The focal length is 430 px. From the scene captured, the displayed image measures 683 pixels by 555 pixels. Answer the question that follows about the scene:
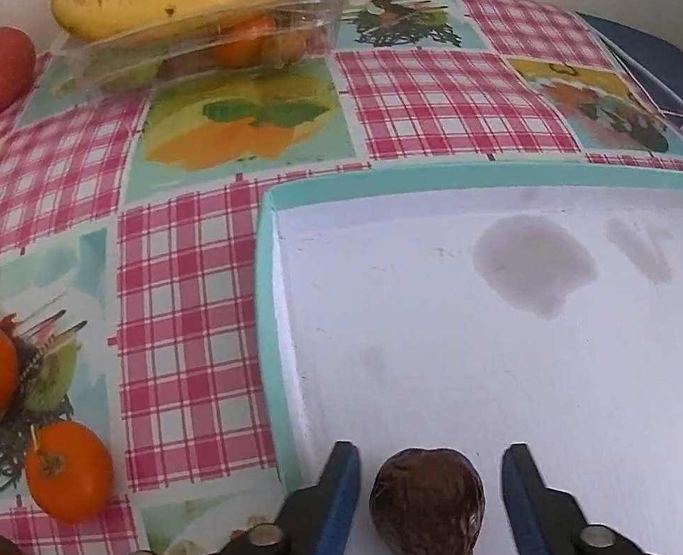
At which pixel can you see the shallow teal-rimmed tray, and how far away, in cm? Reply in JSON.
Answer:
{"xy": [272, 351], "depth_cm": 13.0}

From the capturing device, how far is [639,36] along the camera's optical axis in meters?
0.354

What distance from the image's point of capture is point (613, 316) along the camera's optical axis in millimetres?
165

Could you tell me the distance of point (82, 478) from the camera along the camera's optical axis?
0.371 feet

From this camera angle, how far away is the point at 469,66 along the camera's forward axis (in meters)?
0.265

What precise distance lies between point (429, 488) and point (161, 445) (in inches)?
3.89

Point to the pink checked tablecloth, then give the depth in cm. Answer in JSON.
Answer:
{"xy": [434, 90], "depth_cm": 23.7}

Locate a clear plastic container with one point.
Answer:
(251, 33)

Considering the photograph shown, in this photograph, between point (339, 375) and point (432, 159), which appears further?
point (432, 159)

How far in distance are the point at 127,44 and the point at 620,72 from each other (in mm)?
372

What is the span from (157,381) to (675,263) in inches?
10.06

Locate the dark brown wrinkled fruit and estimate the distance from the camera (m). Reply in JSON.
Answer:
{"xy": [428, 513], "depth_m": 0.102}

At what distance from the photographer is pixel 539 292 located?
0.170 meters

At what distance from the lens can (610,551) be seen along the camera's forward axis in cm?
5.4

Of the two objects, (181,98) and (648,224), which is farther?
(181,98)

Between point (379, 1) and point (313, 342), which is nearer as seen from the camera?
point (313, 342)

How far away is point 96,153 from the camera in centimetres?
21.1

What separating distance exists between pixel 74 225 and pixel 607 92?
0.362 meters

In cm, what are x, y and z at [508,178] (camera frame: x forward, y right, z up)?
(17.4, 7.0, 4.5)

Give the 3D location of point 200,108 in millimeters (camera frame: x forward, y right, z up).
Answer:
(227, -84, 98)

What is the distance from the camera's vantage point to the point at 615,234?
0.615 feet
